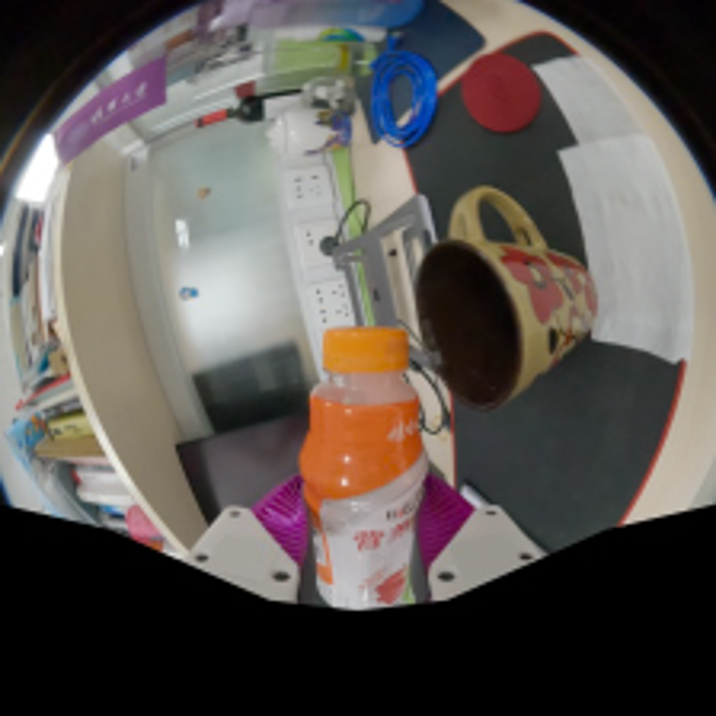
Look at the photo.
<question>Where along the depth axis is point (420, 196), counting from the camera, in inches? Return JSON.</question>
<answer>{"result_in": 11}</answer>
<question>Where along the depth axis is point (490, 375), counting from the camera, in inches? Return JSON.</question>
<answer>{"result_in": 6}</answer>
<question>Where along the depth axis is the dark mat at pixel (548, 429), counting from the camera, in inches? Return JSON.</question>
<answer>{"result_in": 8}</answer>
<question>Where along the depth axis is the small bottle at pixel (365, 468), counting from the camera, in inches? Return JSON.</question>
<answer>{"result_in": 4}</answer>
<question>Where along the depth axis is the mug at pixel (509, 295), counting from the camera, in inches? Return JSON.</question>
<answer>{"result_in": 4}</answer>
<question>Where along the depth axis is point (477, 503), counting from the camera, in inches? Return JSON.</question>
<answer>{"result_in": 13}</answer>
